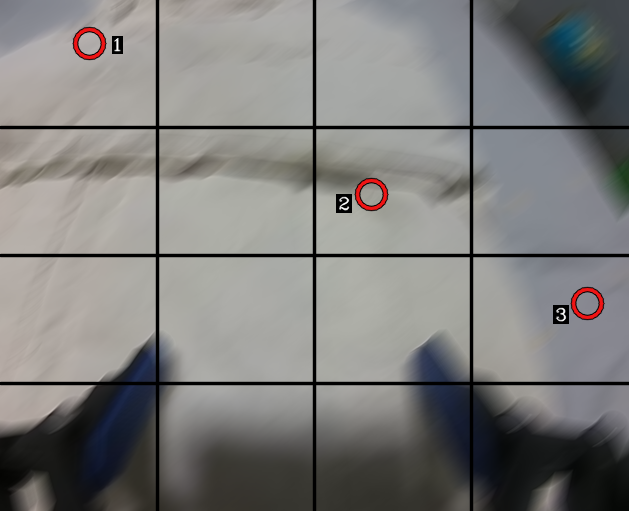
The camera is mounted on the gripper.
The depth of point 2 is 7.1 inches.
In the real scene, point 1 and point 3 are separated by 20.6 inches, point to point.
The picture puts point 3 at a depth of 7.5 inches.
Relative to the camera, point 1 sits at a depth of 10.6 inches.
